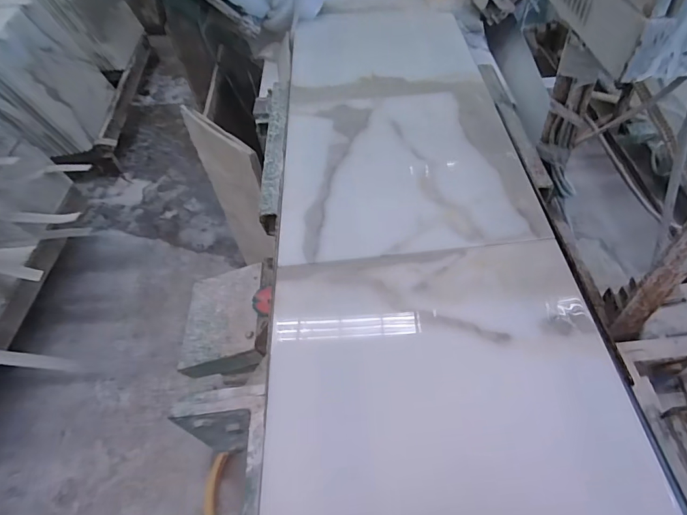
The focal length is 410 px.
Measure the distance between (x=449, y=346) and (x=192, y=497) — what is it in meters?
1.003

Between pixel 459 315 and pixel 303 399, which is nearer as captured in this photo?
pixel 303 399

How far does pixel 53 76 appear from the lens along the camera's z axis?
5.835 feet

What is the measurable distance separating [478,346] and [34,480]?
4.536 ft

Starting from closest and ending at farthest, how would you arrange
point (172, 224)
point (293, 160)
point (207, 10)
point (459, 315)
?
point (459, 315) → point (293, 160) → point (207, 10) → point (172, 224)

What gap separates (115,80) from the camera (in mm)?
2212

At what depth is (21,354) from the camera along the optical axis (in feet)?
4.430

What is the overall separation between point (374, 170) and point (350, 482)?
0.528m

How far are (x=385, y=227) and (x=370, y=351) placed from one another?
235mm

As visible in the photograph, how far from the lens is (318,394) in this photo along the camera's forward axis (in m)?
0.528

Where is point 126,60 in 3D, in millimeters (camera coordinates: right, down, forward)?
(-1121, -1037, 2321)

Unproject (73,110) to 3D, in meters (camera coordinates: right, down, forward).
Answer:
(-1.090, -0.604, 1.834)

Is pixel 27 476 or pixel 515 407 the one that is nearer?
pixel 515 407

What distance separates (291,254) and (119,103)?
1.976m

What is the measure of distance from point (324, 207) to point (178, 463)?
0.935 meters

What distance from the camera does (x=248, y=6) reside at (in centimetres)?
117.0

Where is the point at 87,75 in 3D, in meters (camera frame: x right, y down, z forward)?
(-1.135, -0.818, 2.003)

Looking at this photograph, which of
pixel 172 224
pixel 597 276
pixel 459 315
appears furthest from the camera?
pixel 172 224

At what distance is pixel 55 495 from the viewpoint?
4.025 ft

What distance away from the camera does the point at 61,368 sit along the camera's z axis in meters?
1.401

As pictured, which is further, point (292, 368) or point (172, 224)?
point (172, 224)

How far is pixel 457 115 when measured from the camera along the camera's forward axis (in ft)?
2.794

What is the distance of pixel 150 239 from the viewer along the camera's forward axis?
1757 mm
